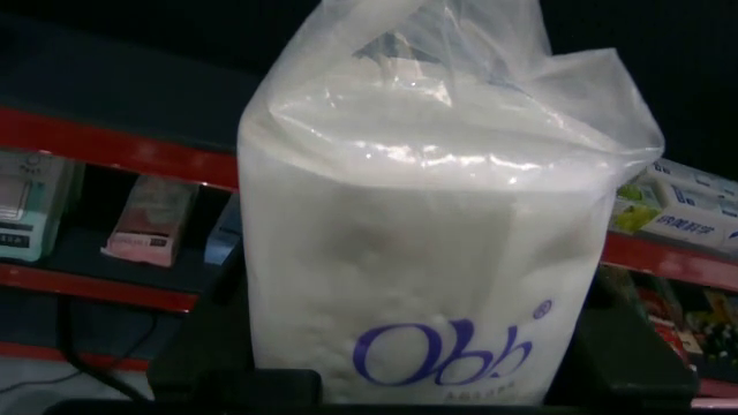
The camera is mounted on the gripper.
* **viewer distance to the surface at [133, 63] (metres):** 0.426
* **foreground pick, the surface at [162, 155] vs the surface at [153, 194]:** surface at [162, 155]
* **distance the surface at [162, 155] to the surface at [674, 234] (metres):** 0.566
* **the surface at [178, 172] depth (metres):** 0.380
* **the surface at [133, 63] / the surface at [178, 172] distance (metres):** 0.157
